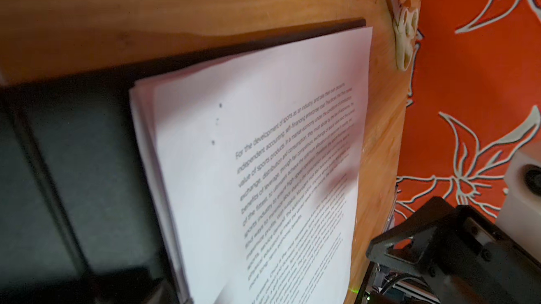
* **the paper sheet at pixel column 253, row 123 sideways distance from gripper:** left by 2.0 cm
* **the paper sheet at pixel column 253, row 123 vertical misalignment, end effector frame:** up by 3.8 cm
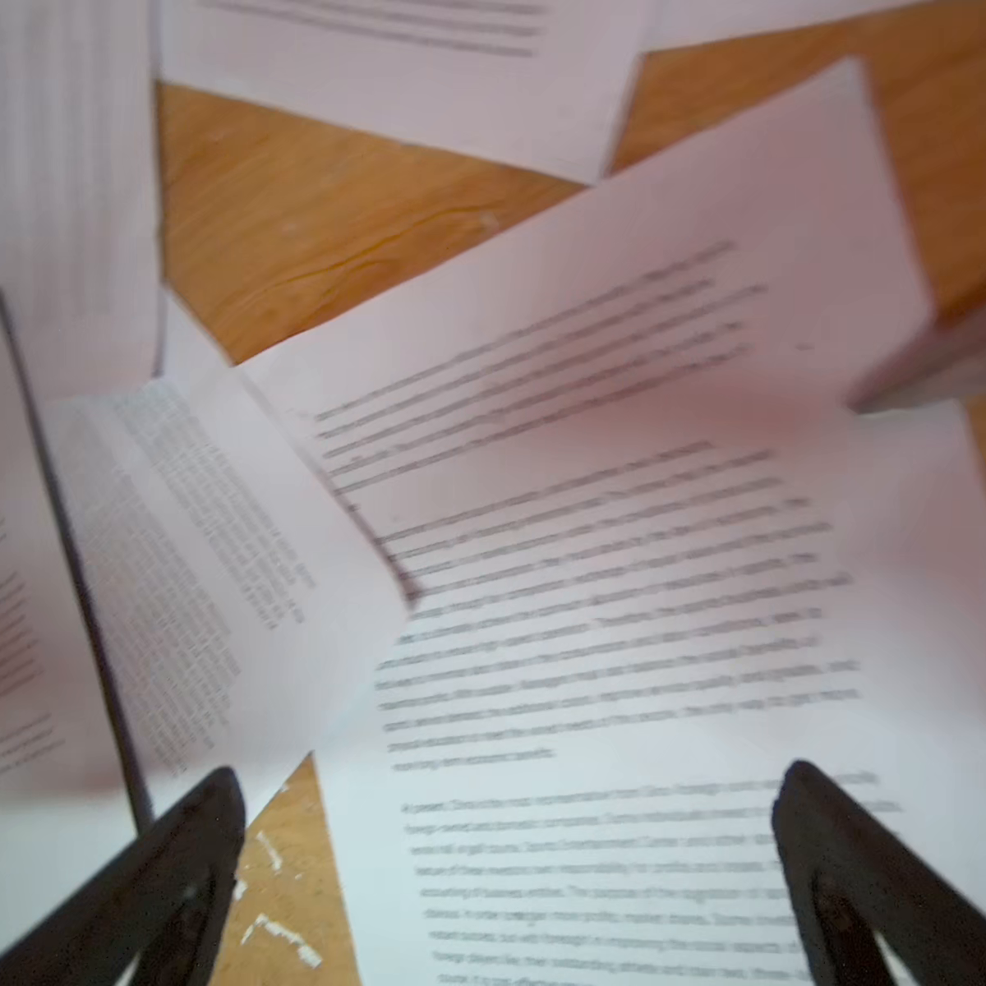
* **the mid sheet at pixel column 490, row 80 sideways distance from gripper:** left by 0.5 cm
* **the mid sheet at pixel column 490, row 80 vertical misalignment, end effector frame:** up by 11.3 cm
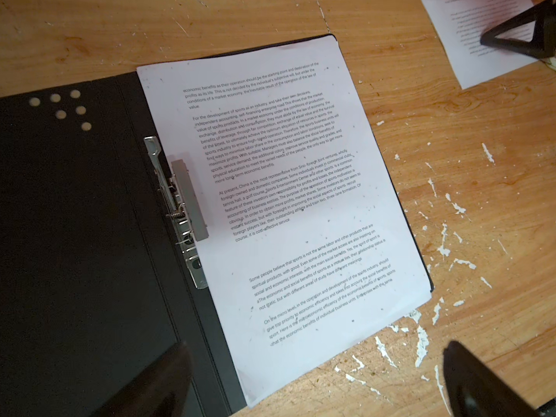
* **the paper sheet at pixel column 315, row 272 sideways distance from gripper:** right by 0.6 cm
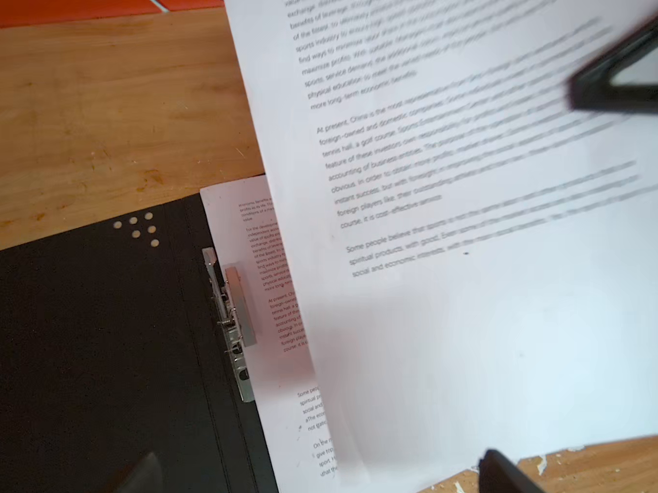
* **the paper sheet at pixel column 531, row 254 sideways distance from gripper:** right by 10.4 cm
